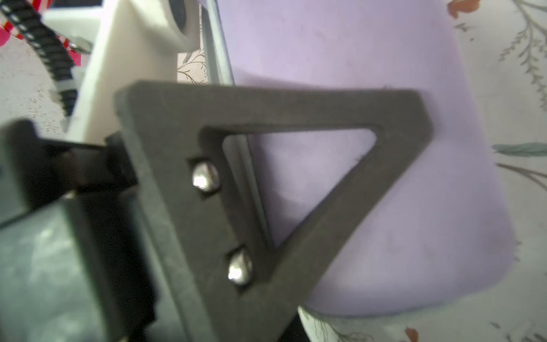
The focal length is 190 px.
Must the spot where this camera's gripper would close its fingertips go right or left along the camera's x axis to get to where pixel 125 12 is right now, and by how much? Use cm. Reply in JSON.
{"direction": "left", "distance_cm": 4.6}

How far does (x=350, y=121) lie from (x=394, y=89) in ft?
0.070

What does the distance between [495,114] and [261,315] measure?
0.451 feet

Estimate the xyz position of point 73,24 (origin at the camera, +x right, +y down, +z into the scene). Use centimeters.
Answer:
(-6.7, -4.5, 6.4)

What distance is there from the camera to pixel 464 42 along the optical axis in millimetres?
110

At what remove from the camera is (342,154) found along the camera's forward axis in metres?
0.060

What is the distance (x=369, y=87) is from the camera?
61 mm

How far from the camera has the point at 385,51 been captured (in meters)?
0.063

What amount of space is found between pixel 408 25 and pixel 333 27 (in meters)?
0.026

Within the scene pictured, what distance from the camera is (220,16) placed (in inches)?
2.60

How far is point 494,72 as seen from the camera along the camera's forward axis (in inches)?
3.93

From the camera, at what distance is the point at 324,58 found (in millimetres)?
62

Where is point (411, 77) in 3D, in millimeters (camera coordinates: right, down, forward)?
(47, -28, 63)

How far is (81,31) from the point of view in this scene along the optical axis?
65mm

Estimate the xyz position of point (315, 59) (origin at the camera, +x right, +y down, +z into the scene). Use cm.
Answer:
(1.4, -3.3, 6.2)

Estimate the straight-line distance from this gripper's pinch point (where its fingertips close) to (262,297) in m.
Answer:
0.056

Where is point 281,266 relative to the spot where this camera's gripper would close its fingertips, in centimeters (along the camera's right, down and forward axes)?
(0.2, -2.8, -4.7)

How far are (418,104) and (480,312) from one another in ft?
0.289

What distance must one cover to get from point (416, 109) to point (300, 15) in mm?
48

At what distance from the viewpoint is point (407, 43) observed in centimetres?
6.4

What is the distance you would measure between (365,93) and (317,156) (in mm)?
22
